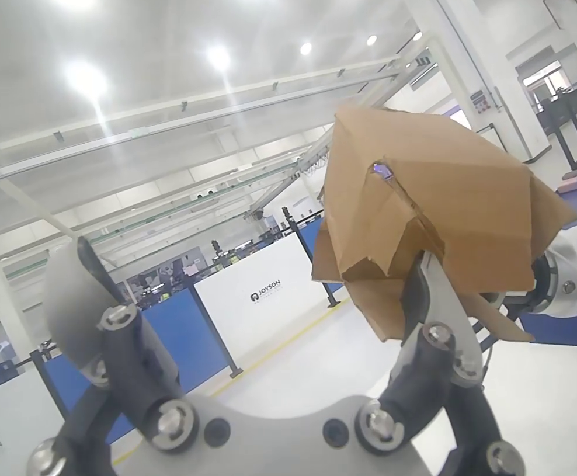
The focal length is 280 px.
Operator: Can you tell how far the point at (32, 417) is from the camera? Tell me briefly.
Robot: Roughly 7.5 feet from the viewpoint.
Operator: Camera-to-point at (63, 65) range? Answer in a sentence.
Robot: That's 11.2 feet.
Operator: depth from camera for the point at (29, 288)
Tell me briefly.
Robot: Roughly 13.7 feet.
Operator: Camera-wise, the point at (58, 190) or the point at (225, 189), which is closer? Tell me briefly.
Robot: The point at (58, 190), it seems.
Operator: How far is the point at (552, 445) away from the point at (225, 189)? Tell me briefly.
Robot: Straight line: 22.0 feet.
Operator: How far is the point at (58, 190) located from the point at (23, 137)? Tell me briefly.
Robot: Estimated: 3.7 feet.
